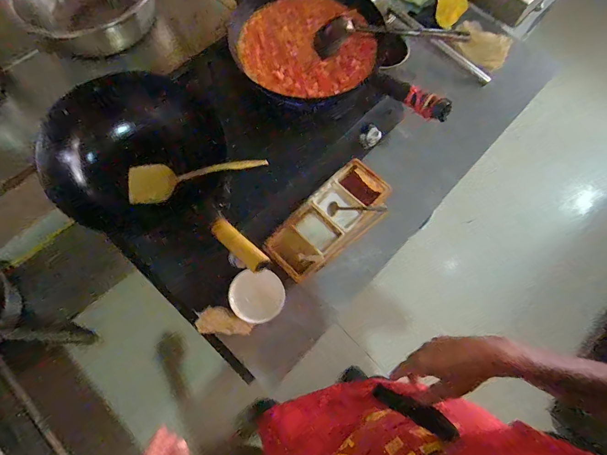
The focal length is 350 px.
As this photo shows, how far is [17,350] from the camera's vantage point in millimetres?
1078

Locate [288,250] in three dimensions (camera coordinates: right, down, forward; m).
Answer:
(-0.034, 0.050, 0.761)

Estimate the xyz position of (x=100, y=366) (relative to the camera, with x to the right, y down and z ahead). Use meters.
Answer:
(-0.865, 0.594, 1.480)

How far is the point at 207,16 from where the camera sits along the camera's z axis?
38.31 inches

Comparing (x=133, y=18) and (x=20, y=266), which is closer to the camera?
(x=133, y=18)

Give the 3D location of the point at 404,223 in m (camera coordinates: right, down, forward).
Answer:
(0.254, -0.011, 0.875)

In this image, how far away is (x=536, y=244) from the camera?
2.604 ft

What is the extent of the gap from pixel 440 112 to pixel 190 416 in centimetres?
150.8

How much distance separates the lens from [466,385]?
46.0 centimetres

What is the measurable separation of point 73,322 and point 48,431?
0.560 metres

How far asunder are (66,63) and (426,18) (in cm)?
106.3

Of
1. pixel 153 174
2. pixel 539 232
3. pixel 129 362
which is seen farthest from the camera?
pixel 129 362

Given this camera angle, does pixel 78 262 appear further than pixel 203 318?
Yes

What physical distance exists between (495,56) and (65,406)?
169.8cm

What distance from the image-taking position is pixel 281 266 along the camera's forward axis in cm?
74.3

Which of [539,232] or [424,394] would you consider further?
[539,232]

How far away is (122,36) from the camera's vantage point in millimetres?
891

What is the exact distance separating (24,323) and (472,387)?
1.319m

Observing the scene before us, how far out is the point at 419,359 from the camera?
496 millimetres

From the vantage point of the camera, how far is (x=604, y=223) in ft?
2.135

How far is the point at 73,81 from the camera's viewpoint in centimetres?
93.5

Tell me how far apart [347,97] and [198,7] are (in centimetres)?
55.8

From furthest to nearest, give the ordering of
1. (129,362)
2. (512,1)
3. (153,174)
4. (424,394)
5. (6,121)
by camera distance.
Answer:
(129,362) → (512,1) → (6,121) → (153,174) → (424,394)
